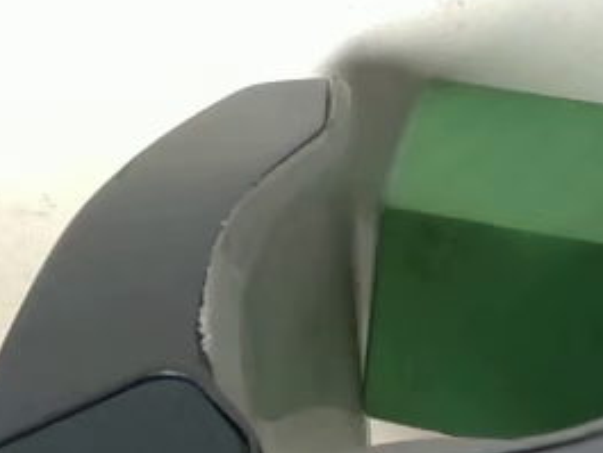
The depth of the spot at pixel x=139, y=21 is 156 millimetres.
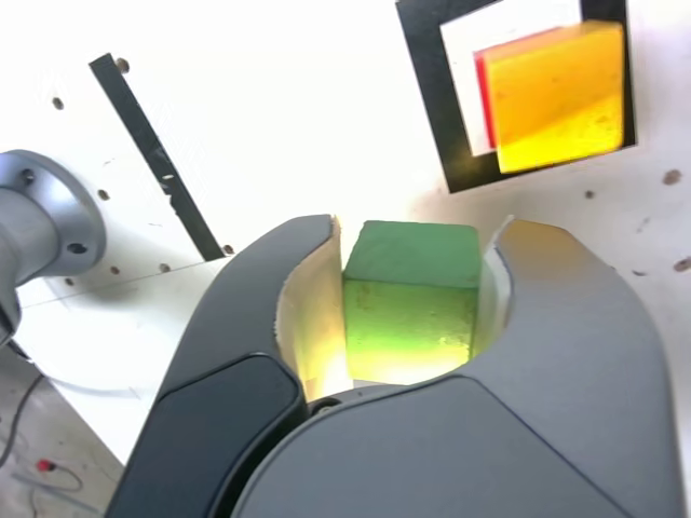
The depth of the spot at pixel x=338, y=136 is 251 millimetres.
